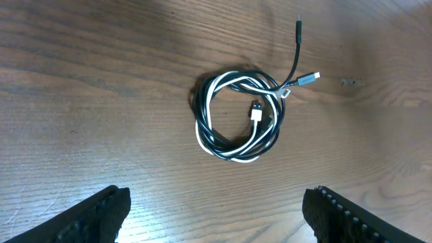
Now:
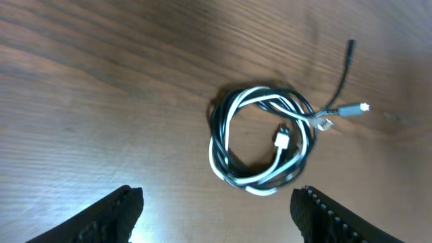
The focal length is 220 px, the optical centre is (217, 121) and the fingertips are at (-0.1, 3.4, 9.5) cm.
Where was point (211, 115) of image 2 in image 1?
[192, 101]
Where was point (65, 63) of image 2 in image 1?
[59, 75]
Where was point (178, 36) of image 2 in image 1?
[153, 38]
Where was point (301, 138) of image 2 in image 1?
[272, 109]
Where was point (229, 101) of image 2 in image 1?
[206, 87]
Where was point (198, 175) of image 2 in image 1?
[190, 154]
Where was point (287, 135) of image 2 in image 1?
[260, 109]
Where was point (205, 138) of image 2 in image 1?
[191, 122]
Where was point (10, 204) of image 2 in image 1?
[36, 201]
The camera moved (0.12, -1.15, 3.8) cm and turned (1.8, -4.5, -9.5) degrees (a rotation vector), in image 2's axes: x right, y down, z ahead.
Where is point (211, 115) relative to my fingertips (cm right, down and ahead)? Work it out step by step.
In image 1: (192, 101)
Lens distortion: small
With the camera's turn undone = (192, 101) rotated by (-1.8, 4.5, 9.5) degrees = (212, 106)
Shift in y = 106 - 115 = -9 px, too small to triangulate
Depth ≈ 21.8 cm
Right of the camera = (x - centre x) × depth / focal length = (211 - 217) × 21.8 / 220 = -0.6 cm
Down from the camera = (y - centre y) × depth / focal length = (115 - 121) × 21.8 / 220 = -0.6 cm
Offset = (right, down, depth) - fingertips = (-0.6, -0.6, 21.8) - (-0.1, 3.4, 9.5) = (-0.5, -4.0, 12.3) cm
Between the fingers? no
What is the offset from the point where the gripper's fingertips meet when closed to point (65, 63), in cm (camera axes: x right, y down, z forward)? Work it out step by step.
In image 1: (59, 75)
Lens distortion: small
With the camera's turn undone = (59, 75) rotated by (-1.8, 4.5, 9.5) degrees = (93, 62)
Shift in x = 93 - 65 = 28 px
Pixels from centre = 93 - 217 = -124 px
Depth = (focal length × move right - pixels from centre × move ahead) / shift = (220 × 0.12 - (-124) × 3.8) / 28 = (26.4 - (-471.2)) / 28 = 497.6 / 28 = 17.8 cm
Right of the camera ≈ -12.5 cm
Down from the camera ≈ -4.8 cm
Offset = (right, down, depth) - fingertips = (-12.5, -4.8, 17.8) - (-0.1, 3.4, 9.5) = (-12.4, -8.2, 8.3) cm
Between the fingers? no
